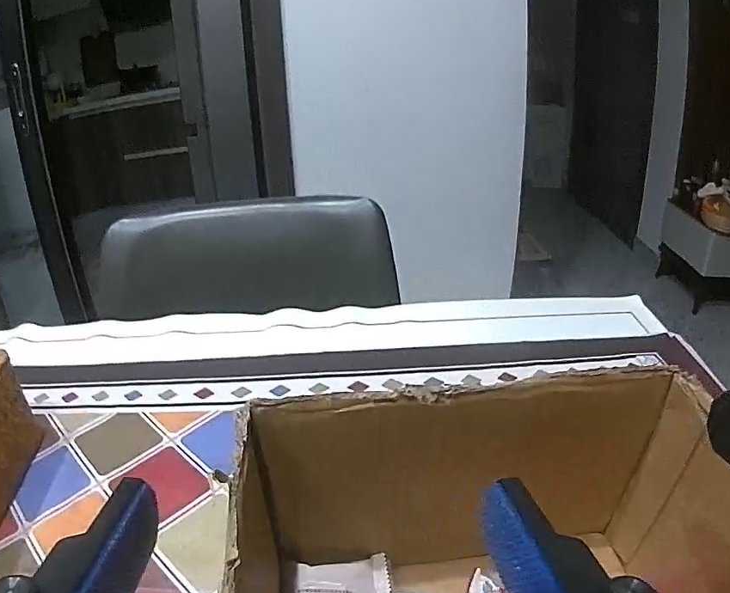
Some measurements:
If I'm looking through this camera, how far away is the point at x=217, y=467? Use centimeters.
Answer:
Around 39.4 centimeters.
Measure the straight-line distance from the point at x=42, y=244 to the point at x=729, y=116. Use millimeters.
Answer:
Around 2832 millimeters.
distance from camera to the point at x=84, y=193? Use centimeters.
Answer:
Around 310.8 centimeters.
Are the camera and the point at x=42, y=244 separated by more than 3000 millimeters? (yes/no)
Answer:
No.
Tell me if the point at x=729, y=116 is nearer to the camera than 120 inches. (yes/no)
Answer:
Yes.
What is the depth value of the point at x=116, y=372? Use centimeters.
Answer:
Around 50.9 centimeters.
